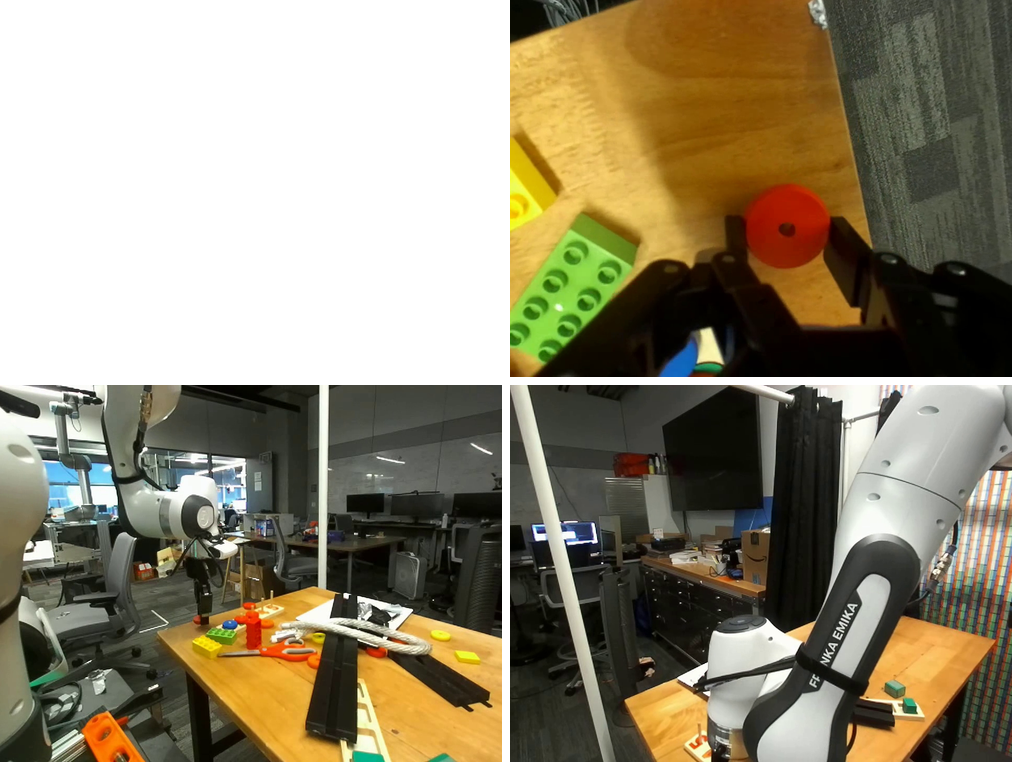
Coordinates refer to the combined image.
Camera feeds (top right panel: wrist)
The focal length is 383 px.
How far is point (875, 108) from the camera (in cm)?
107.4
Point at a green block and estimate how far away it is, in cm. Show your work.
Pixel: (563, 293)
Edge pixels: (525, 354), (612, 232)
Size in the image = sqrt((612 - 525)**2 + (354 - 232)**2) = 150 px
Physical size ~ 6.6 cm
Distance from the camera = focal length * physical size / size in the image = 383 * 6.6 / 150 = 16.9 cm
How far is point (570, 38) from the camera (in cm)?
14.9
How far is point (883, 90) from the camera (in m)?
1.06
